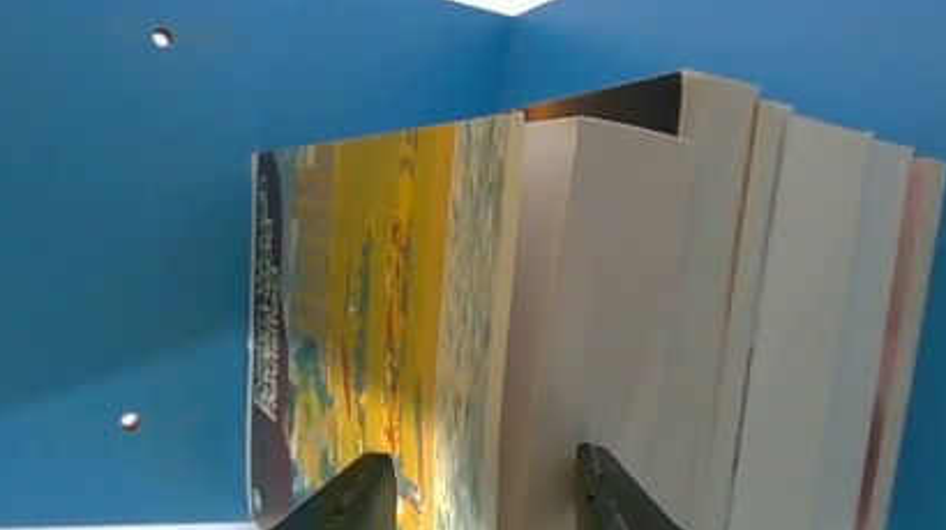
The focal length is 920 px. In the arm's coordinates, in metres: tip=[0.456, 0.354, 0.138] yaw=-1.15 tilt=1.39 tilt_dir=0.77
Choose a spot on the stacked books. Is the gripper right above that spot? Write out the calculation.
Stacked books: pixel (695, 395)
Where the gripper would land: (733, 492)
Gap right in the image ≈ 0.013 m (as if seen from straight overhead; perspective puts the point's pixel left of the landing spot)
Gap up in the image ≈ 0.014 m
Image right, in the arm's axes = (cos(yaw), sin(yaw)) = (cos(-1.15), sin(-1.15)) = (0.408, -0.913)
Image up, in the arm's axes = (-sin(yaw), cos(yaw)) = (0.913, 0.408)
Move = gap right · image right + gap up · image up = 0.013 · (0.408, -0.913) + 0.014 · (0.913, 0.408) = (0.018, -0.006) m
Goal = tip + move = (0.456, 0.354) + (0.018, -0.006) = (0.474, 0.348) m
Distance to move = √(0.018² + (-0.006)²) = 0.019 m
Lined up (within 0.02 m)? 0.019 < 0.02, so yes
